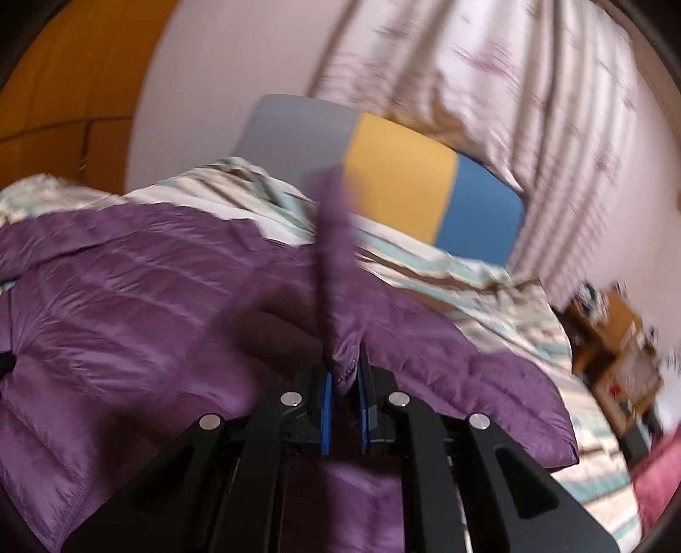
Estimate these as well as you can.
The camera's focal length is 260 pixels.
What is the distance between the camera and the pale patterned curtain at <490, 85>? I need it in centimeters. 67.7 centimeters
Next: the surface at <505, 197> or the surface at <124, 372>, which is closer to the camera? the surface at <124, 372>
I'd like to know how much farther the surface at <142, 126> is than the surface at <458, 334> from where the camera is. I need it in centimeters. 69.9 centimeters
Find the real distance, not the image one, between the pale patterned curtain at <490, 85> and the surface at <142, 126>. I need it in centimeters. 179.4 centimeters
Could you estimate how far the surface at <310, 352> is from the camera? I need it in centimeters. 22.2 centimeters
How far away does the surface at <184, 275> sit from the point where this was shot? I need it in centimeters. 23.9 centimeters
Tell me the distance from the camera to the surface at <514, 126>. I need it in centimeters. 80.4 centimeters
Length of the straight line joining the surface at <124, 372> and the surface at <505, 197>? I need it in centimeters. 118.0 centimeters
